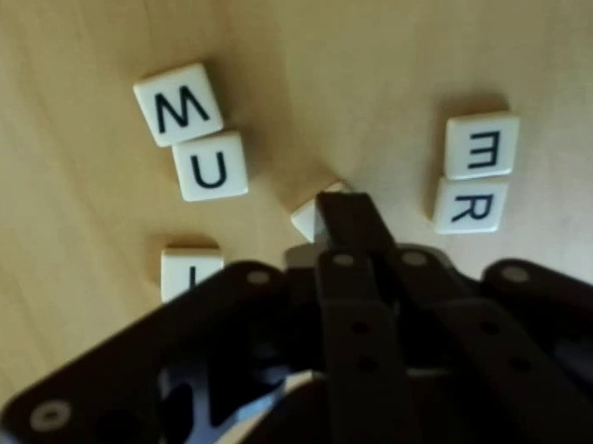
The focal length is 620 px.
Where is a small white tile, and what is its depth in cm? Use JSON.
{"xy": [174, 94], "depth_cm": 15.6}
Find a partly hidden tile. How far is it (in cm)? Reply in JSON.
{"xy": [189, 264], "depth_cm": 18.4}
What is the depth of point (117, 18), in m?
0.149
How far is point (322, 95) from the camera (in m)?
0.162
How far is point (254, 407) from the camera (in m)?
0.120
